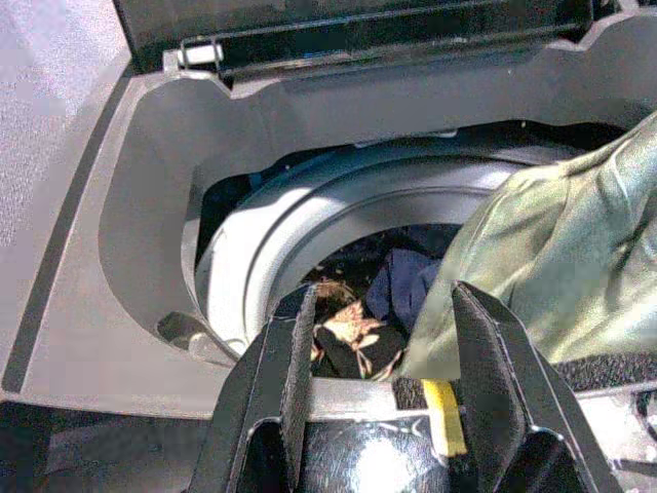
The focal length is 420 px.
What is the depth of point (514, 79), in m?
0.352
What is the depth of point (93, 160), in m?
0.214
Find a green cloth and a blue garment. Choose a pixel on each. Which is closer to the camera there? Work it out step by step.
Green cloth: at (559, 243), depth: about 15.5 cm
Blue garment: at (400, 287), depth: about 52.2 cm
Compare the depths: 15.5 < 52.2
Answer: green cloth
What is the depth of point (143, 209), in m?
0.227
